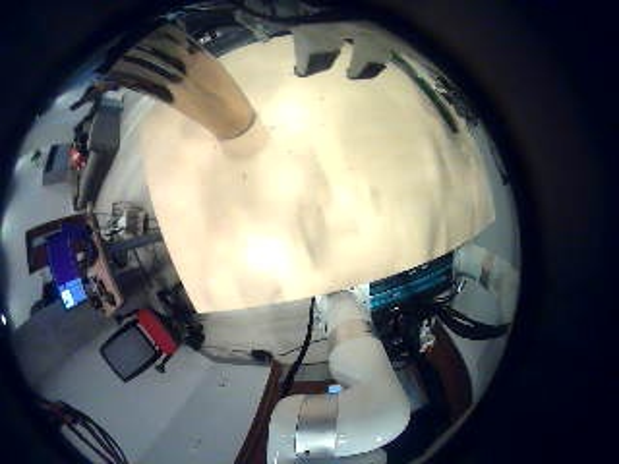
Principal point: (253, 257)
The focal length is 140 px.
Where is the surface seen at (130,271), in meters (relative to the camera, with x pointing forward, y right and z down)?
(1.498, -1.614, 0.187)

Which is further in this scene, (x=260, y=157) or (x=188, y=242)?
(x=188, y=242)

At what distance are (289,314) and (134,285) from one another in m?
1.979

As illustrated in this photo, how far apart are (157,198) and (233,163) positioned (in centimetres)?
25.9

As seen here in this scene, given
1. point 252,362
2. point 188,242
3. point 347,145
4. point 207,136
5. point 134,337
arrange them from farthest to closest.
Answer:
point 252,362
point 134,337
point 188,242
point 207,136
point 347,145

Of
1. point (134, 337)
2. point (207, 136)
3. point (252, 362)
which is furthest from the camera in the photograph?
point (252, 362)

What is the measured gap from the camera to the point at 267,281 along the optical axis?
1.075ft

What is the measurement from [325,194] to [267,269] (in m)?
0.195

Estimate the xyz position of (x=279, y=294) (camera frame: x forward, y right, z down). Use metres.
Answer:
(0.329, 0.056, 0.088)

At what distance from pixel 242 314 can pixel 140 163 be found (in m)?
2.162

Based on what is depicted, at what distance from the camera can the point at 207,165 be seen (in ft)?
0.947

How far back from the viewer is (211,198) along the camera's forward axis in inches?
12.21

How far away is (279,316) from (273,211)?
114.5 cm

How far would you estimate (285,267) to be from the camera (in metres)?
0.305

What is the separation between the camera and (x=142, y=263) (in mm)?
1637

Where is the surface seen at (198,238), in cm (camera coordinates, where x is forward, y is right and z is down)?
(35.4, -14.6, -4.7)

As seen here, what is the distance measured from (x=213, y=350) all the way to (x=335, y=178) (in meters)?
2.120

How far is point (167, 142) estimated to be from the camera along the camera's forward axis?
0.981ft

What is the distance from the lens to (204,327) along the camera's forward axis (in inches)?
62.10

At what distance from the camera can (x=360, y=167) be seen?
20.2cm

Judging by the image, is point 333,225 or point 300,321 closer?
point 333,225

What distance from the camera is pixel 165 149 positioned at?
309 millimetres

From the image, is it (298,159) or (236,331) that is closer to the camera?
(298,159)
